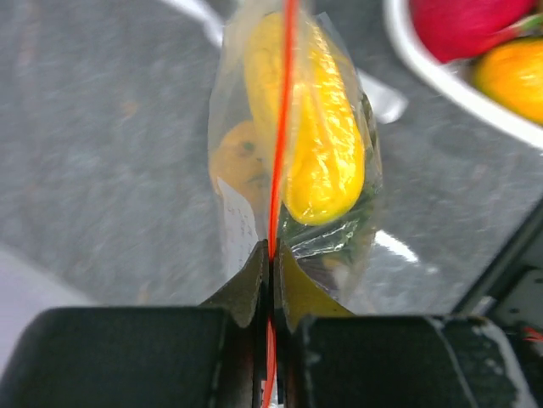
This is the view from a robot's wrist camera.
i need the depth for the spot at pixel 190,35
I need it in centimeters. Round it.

36 cm

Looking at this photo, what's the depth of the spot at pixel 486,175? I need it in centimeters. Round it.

34 cm

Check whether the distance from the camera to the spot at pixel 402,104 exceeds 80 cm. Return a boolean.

false

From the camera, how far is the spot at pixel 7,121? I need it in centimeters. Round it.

42 cm

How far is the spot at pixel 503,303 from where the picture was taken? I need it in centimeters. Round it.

35 cm

